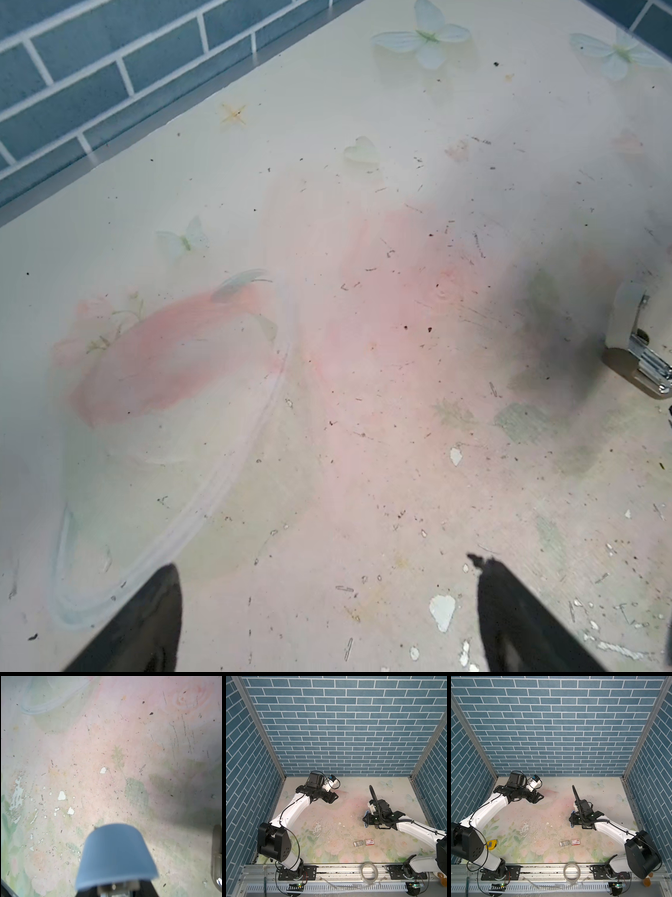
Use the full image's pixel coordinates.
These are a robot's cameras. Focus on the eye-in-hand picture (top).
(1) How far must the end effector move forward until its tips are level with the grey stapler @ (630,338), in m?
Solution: 0.231 metres forward.
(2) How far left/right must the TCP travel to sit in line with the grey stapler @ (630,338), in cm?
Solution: From here, 25.2 centimetres right.
